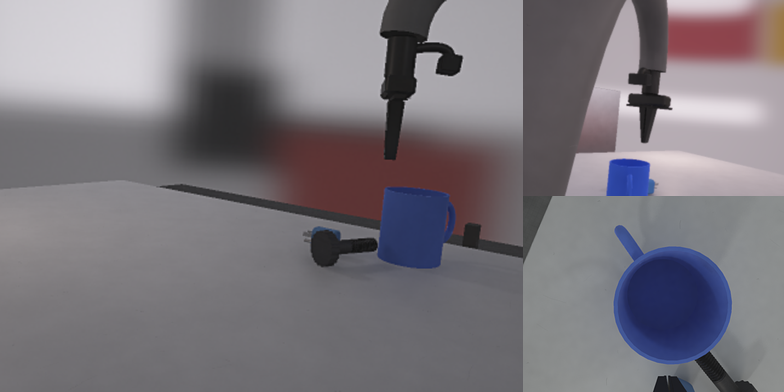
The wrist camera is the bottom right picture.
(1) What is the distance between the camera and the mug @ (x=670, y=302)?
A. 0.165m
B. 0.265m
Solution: B. 0.265m
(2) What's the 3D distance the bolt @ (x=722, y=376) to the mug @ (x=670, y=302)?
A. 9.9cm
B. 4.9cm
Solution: A. 9.9cm
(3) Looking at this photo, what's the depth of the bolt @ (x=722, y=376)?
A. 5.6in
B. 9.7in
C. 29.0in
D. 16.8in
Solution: B. 9.7in
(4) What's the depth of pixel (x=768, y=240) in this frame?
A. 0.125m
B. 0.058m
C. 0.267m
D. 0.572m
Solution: C. 0.267m
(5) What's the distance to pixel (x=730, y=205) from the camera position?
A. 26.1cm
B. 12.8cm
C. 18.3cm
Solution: A. 26.1cm
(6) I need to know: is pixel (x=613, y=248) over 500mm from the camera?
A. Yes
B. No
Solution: B. No
